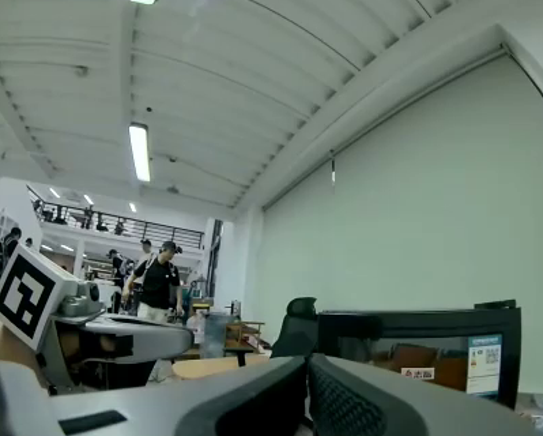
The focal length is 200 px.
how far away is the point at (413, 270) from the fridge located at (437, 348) roughly 0.998 m
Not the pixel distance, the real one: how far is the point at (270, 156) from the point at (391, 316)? roughly 2.800 m
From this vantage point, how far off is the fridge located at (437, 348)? roughly 0.225 m
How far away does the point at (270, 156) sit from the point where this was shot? roughly 2.878 m
